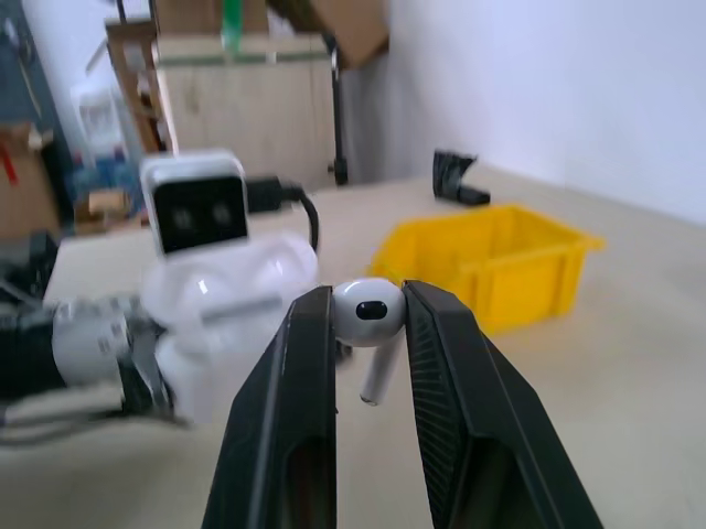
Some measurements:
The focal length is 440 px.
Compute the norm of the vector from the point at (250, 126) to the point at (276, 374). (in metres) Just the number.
1.009
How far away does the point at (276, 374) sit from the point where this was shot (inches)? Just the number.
2.6
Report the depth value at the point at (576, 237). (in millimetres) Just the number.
385
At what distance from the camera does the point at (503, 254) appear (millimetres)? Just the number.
482
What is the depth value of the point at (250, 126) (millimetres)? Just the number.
993
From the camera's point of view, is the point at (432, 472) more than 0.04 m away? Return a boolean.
True
